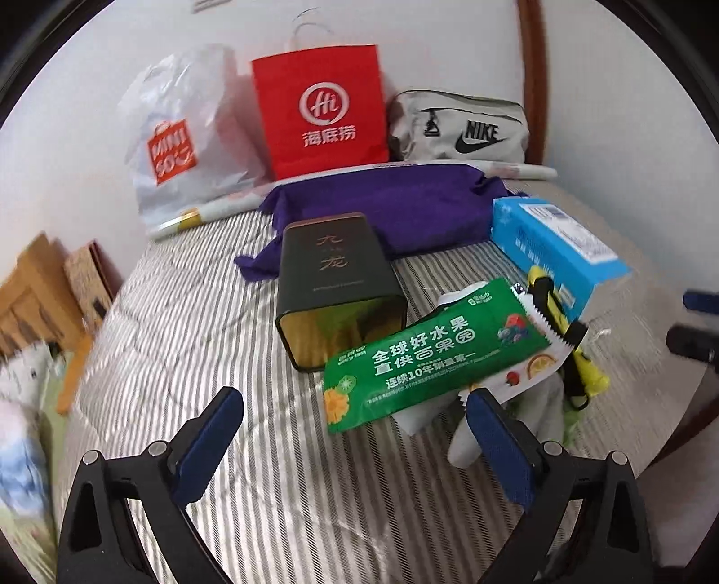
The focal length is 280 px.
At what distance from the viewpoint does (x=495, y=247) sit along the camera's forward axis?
29.5 centimetres

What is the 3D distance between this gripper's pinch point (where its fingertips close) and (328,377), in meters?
0.038

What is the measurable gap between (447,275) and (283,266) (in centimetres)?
16.2

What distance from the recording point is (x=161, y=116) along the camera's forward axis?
0.281 metres

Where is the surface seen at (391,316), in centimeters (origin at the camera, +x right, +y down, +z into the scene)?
(2.3, 0.3, 17.3)

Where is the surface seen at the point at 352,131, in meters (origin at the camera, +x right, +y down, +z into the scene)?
(-0.004, -0.335, 0.435)

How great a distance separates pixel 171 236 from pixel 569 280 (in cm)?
57.5

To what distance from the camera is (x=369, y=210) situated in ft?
1.207

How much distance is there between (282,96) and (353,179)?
0.209 metres

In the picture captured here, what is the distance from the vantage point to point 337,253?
19.2cm

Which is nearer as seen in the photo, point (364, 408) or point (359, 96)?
point (364, 408)

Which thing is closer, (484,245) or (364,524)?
(364,524)

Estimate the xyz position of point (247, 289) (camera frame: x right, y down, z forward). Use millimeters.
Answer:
(-114, -24, 279)

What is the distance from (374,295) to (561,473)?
130 millimetres

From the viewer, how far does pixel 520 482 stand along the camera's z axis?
2.36 inches

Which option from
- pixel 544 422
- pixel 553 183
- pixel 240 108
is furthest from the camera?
pixel 553 183

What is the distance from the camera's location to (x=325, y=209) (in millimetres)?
383

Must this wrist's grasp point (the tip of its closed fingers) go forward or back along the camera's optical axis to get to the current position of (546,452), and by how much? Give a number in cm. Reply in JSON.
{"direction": "back", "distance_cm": 6.9}

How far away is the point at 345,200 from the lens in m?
0.400

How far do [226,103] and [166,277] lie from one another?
0.308 m

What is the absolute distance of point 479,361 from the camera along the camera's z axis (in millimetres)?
126

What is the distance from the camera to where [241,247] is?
0.344m

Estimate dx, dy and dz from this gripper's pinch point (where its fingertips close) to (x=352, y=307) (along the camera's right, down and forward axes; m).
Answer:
(-0.001, -0.037, 0.031)

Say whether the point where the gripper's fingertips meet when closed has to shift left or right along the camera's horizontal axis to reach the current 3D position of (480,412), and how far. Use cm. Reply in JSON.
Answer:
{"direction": "right", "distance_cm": 4.9}

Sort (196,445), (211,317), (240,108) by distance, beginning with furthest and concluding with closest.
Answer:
1. (240,108)
2. (211,317)
3. (196,445)

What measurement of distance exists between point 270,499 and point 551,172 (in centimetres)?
76.6

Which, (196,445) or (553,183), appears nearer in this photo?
(196,445)
